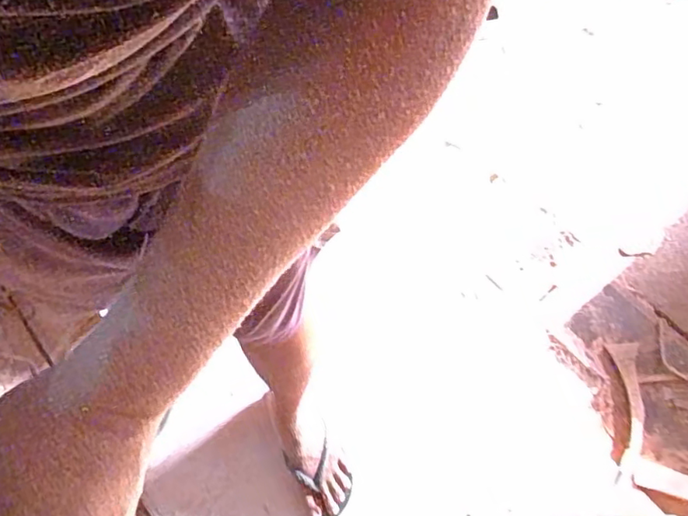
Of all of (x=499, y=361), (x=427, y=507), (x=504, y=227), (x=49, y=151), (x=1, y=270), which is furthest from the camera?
(x=504, y=227)

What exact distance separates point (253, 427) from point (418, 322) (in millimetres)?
382

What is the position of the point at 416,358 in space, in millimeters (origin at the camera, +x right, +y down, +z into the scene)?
(141, 196, 1155)

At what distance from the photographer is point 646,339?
3.752 ft

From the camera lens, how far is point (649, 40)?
1.642 meters

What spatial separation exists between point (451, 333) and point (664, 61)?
1017mm

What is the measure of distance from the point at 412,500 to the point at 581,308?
0.506 metres

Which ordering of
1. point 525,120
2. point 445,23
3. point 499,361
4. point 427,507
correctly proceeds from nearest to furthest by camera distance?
point 445,23 → point 427,507 → point 499,361 → point 525,120

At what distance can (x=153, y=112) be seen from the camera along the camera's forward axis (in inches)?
14.61

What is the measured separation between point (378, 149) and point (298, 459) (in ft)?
2.815

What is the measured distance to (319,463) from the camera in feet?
3.357

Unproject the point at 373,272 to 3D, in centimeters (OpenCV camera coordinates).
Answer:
(6.3, 3.1, 126.2)

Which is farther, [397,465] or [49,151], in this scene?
[397,465]

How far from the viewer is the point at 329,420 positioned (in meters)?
1.067

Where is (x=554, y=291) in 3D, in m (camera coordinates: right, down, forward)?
(0.436, 0.068, 1.228)

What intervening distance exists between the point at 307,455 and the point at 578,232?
2.458ft

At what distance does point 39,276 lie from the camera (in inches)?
23.30

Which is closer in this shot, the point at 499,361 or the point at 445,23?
the point at 445,23

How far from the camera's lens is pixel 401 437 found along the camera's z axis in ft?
3.486

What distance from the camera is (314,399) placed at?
1076mm

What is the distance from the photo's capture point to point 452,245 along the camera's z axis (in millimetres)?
1291

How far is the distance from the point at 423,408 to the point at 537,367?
9.32 inches

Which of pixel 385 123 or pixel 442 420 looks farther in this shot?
pixel 442 420
